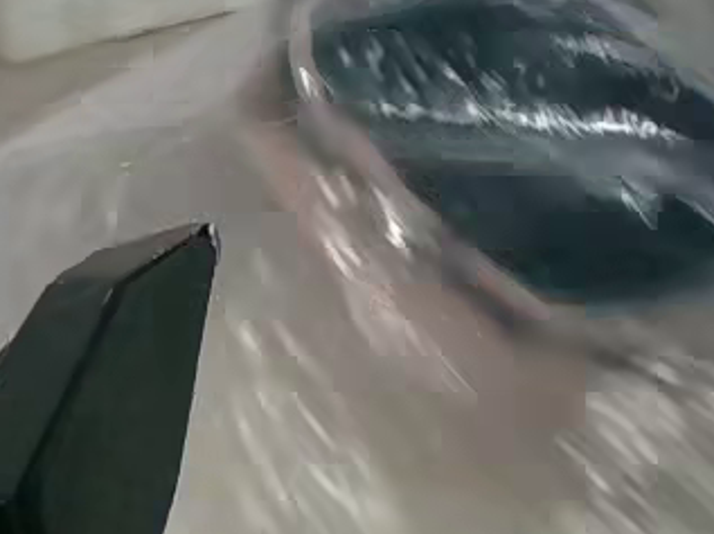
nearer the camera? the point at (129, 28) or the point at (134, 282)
The point at (134, 282).
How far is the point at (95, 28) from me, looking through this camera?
~34.6 centimetres.
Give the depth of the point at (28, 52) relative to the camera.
~32.4 centimetres.
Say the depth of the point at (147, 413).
~8.3 centimetres.
